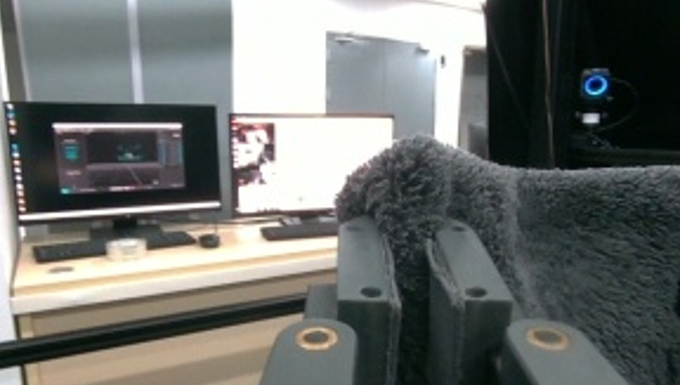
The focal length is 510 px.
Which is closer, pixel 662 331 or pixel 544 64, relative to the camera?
pixel 662 331

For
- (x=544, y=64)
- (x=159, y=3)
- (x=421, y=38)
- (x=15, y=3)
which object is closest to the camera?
(x=544, y=64)

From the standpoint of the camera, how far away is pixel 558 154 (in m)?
1.469

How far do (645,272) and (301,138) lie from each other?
168.5 cm

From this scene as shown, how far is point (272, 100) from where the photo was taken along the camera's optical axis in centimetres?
408.2

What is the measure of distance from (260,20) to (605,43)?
2.990m

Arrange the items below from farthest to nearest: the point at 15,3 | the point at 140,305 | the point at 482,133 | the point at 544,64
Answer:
the point at 482,133 → the point at 15,3 → the point at 544,64 → the point at 140,305

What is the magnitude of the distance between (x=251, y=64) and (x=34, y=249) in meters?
2.811

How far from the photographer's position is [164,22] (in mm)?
1818

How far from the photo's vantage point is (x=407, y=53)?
5.134 m

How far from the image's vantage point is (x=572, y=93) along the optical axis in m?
1.460

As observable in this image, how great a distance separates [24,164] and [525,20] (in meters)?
1.462

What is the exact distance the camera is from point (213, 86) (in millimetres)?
1918

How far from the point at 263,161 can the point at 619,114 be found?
1.107 m

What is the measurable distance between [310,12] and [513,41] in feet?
9.949

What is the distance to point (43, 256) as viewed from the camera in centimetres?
135.3

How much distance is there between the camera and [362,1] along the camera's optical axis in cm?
450.4

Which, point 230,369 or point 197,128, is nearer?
point 230,369

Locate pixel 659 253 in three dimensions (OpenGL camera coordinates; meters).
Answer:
(0.093, -0.018, -0.145)

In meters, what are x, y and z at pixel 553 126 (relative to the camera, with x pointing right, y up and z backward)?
(0.603, 0.185, -1.443)

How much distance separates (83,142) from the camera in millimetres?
1543

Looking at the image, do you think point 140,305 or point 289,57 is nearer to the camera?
point 140,305

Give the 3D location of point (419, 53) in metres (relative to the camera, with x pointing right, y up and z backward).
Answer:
(0.794, 1.385, -5.204)
